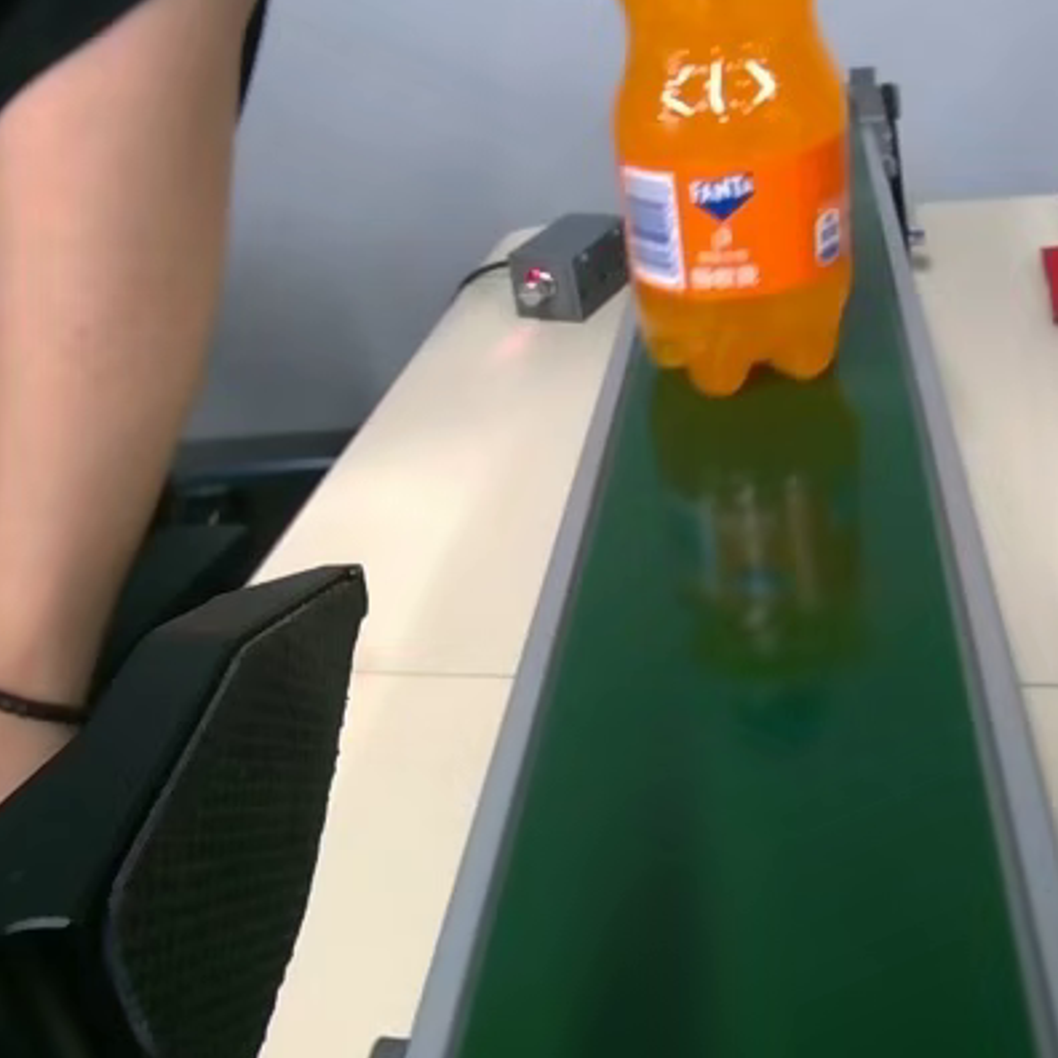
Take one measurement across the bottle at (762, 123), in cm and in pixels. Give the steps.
Physical size ≈ 6.2 cm
Edges: (615, 135), (844, 117)
Size in the image = √((844 - 615)² + (135 - 117)²) = 230 px
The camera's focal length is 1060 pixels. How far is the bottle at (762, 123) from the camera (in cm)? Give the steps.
Depth = focal length · physical size / size in the image = 1060 · 6.2 / 230 = 28.6 cm
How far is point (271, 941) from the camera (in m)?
0.08
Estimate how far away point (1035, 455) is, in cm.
38.2
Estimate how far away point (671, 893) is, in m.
0.17
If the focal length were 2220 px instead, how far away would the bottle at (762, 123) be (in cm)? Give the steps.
Depth = focal length · physical size / size in the image = 2220 · 6.2 / 230 = 59.8 cm
